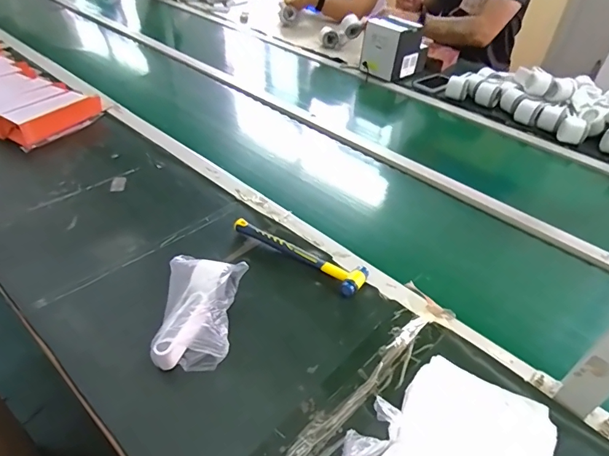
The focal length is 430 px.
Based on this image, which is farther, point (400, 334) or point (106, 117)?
point (106, 117)

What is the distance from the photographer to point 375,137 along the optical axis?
1813mm

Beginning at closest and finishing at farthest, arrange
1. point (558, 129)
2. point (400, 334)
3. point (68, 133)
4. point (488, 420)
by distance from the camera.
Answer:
point (488, 420) < point (400, 334) < point (68, 133) < point (558, 129)

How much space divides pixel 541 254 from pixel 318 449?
0.569 meters

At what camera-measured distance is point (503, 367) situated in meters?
0.551

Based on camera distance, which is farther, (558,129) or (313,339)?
(558,129)

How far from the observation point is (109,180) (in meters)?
0.845

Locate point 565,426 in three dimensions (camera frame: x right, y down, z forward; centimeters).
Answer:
(30.7, 23.5, 48.8)

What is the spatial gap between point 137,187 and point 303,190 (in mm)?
346

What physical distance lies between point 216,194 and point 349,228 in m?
0.311

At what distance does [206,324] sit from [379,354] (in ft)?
0.773

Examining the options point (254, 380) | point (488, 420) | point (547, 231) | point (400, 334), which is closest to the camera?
point (488, 420)

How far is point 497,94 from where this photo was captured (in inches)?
47.42

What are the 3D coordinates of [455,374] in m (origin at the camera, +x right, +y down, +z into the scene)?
(0.175, 0.170, 0.483)

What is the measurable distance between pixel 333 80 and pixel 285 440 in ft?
6.446

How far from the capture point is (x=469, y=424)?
1.462 feet

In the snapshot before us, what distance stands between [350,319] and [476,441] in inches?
9.20

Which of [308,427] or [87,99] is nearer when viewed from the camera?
[308,427]

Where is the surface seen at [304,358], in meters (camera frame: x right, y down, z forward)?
(0.000, 0.177, 0.564)

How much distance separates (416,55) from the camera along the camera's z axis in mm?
1331

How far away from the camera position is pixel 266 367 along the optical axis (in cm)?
55.3

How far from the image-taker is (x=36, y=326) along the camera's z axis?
580 millimetres

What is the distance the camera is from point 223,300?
588 mm
